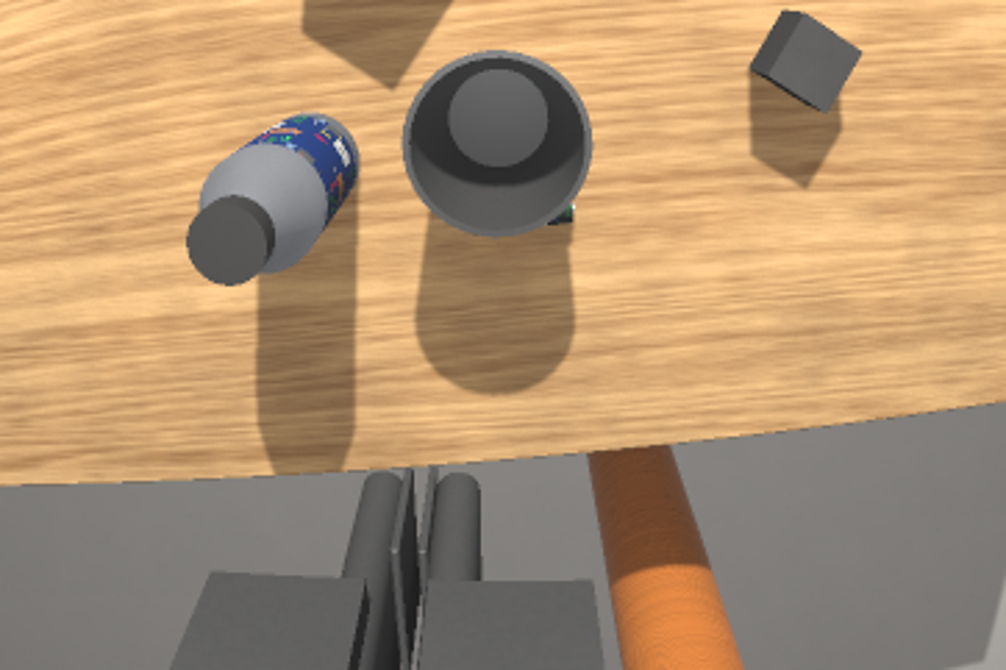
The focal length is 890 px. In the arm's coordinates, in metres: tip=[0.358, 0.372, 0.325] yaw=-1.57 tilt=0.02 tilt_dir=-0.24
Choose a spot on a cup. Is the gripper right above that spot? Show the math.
Cup: at (496, 143)
Going straight down, the gripper lands at: (483, 115)
Gap right in the picture ~ 0.006 m
Gap up in the picture ~ -0.013 m
Picture right, in the arm's axes = (cos(yaw), sin(yaw)) = (cos(-1.57), sin(-1.57)) = (0.001, -1.000)
Picture up, in the arm's axes = (-sin(yaw), cos(yaw)) = (1.000, 0.001)
Move = gap right * picture right + gap up * picture up = 0.006 * (0.001, -1.000) + (-0.013) * (1.000, 0.001) = (-0.013, -0.006) m
New position = tip + move = (0.358, 0.372) + (-0.013, -0.006) = (0.345, 0.366) m
Distance to move = sqrt((-0.013)**2 + (-0.006)**2) = 0.014 m
Lined up (within 0.02 m)? 0.014 < 0.02, so yes
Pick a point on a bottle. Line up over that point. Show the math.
Bottle: at (273, 198)
Going straight down, the gripper lands at: (483, 115)
Gap right in the picture ~ -0.075 m
Gap up in the picture ~ -0.012 m
Picture right, in the arm's axes = (cos(yaw), sin(yaw)) = (cos(-1.57), sin(-1.57)) = (0.001, -1.000)
Picture up, in the arm's axes = (-sin(yaw), cos(yaw)) = (1.000, 0.001)
Move = gap right * picture right + gap up * picture up = -0.075 * (0.001, -1.000) + (-0.012) * (1.000, 0.001) = (-0.012, 0.075) m
New position = tip + move = (0.358, 0.372) + (-0.012, 0.075) = (0.346, 0.447) m
Distance to move = sqrt((-0.012)**2 + 0.075**2) = 0.076 m
Lined up already (within 0.02 m)? 0.076 >= 0.02, so no
